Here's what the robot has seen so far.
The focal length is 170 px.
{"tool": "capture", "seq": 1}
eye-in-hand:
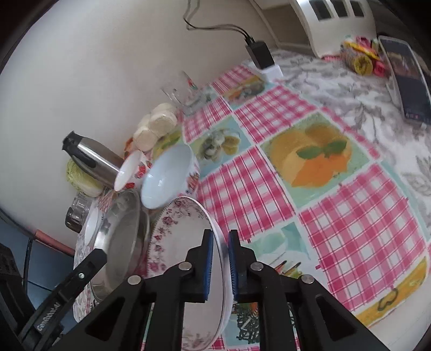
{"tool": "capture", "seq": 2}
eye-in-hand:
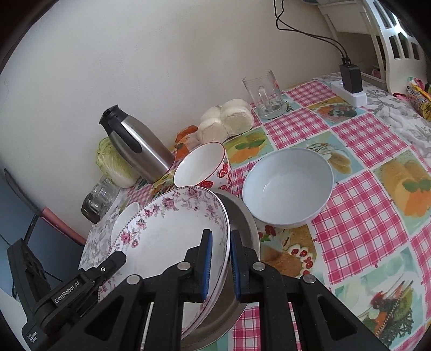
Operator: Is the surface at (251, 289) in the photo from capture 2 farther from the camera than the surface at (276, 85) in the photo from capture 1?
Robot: no
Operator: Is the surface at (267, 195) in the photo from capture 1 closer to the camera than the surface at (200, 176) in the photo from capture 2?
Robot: yes
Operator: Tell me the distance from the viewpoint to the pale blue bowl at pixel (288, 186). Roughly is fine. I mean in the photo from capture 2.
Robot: approximately 21 centimetres
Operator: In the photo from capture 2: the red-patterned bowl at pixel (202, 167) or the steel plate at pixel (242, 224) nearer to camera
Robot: the steel plate
